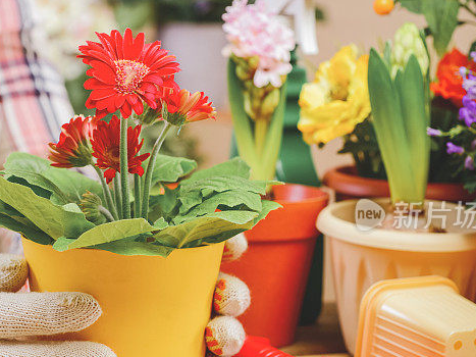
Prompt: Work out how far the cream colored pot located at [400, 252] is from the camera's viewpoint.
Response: 0.740 m

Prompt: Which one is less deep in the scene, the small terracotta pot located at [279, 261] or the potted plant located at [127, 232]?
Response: the potted plant

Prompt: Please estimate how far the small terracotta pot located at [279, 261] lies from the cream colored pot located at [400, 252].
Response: 0.093 m

